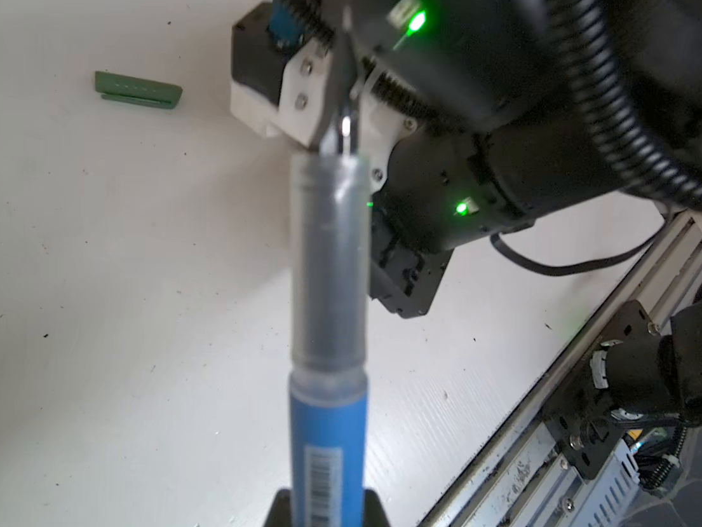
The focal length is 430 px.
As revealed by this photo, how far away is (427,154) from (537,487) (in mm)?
309

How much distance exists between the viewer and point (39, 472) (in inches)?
8.72

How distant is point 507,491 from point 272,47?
347 millimetres

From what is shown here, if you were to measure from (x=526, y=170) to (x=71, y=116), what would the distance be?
292mm

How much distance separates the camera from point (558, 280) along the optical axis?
1.491 ft

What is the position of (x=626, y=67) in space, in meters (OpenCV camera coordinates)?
(0.069, -0.046, 0.112)

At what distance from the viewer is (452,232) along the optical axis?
19.2 centimetres

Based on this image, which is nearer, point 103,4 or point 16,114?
point 16,114

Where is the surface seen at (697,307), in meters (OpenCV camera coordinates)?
(0.267, 0.032, 0.346)

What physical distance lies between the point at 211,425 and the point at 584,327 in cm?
38.2

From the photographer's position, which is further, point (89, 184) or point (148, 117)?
point (148, 117)

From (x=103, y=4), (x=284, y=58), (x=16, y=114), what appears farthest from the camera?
(x=103, y=4)

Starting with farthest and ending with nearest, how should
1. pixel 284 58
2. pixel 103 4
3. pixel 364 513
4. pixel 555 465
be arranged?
pixel 555 465 → pixel 103 4 → pixel 284 58 → pixel 364 513

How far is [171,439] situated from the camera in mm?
255

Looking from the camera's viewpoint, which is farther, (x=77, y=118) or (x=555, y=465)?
(x=555, y=465)

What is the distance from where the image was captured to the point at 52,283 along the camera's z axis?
9.83 inches

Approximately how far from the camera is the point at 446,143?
0.597ft

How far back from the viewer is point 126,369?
25.4 centimetres

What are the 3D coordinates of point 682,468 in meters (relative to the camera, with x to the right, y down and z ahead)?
(0.332, 0.193, 0.445)

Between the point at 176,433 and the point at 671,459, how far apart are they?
18.51 inches

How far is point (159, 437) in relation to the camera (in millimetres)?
252

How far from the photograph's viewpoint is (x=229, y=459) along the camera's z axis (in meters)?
0.266

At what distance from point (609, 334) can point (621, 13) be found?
0.420 metres
